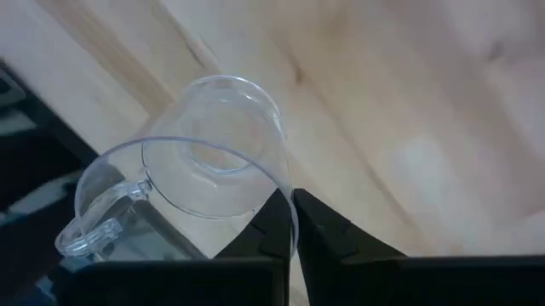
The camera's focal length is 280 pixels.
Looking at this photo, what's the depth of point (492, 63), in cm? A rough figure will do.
17 cm.
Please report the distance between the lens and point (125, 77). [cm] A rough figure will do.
21 cm.
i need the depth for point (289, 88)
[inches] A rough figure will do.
8 in.
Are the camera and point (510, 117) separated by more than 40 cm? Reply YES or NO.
NO.
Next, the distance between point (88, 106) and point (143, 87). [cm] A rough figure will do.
6 cm.
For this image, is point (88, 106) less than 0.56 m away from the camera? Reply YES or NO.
YES.
